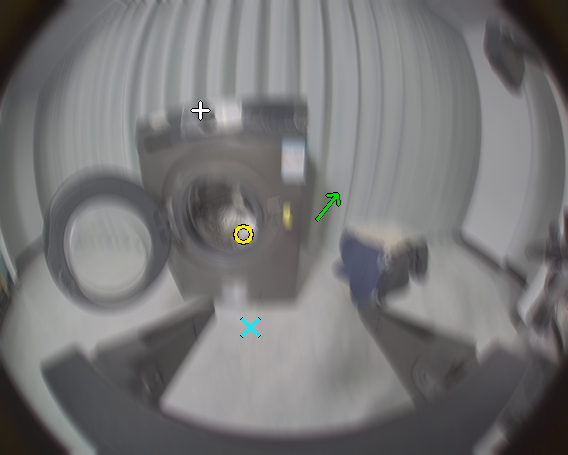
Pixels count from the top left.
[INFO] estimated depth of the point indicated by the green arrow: 41.4in
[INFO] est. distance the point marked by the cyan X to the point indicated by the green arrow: 38.1in
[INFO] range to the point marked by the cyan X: 23.8in
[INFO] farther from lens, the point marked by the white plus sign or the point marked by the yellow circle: the point marked by the yellow circle
